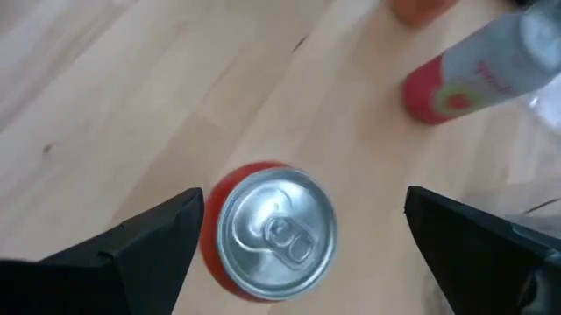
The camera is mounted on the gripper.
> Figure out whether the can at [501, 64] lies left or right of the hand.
right
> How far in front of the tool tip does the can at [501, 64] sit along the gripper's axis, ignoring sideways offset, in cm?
13.1
